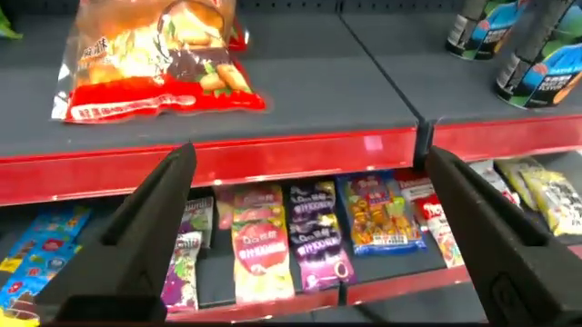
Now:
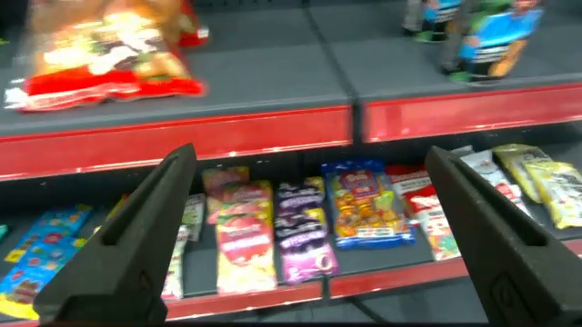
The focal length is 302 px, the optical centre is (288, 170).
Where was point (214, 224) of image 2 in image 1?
[227, 231]
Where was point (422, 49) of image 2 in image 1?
[470, 68]
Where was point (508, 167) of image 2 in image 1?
[507, 175]
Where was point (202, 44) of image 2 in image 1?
[244, 49]
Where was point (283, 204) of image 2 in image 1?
[295, 210]
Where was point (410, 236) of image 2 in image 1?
[422, 243]
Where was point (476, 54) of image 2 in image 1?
[542, 81]
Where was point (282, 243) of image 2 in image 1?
[298, 250]
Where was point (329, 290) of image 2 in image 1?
[347, 297]
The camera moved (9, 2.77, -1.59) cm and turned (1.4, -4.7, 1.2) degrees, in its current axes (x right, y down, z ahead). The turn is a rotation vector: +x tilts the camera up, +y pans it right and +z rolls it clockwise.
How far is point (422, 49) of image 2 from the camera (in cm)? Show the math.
Same point in image 1: (470, 68)
Lens distortion: small
Without the rotation = (470, 68) rotated by (-1.4, 4.7, -1.2) degrees = (502, 67)
Disparity in x = 502 - 422 = 80 px
Pixels from centre = 502 - 288 = 214 px
Depth = (focal length * move right - pixels from centre * move ahead) / disparity = (302 * 9 - 214 * (-1.59)) / 80 = (2718 - (-340.26)) / 80 = 3058.26 / 80 = 38.2 cm
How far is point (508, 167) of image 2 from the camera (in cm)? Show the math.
Same point in image 1: (507, 175)
Lens distortion: small
Without the rotation = (507, 175) rotated by (-1.4, 4.7, -1.2) degrees = (548, 178)
Disparity in x = 548 - 508 = 40 px
Pixels from centre = 548 - 288 = 260 px
Depth = (focal length * move right - pixels from centre * move ahead) / disparity = (302 * 9 - 260 * (-1.59)) / 40 = (2718 - (-413.4)) / 40 = 3131.4 / 40 = 78.3 cm
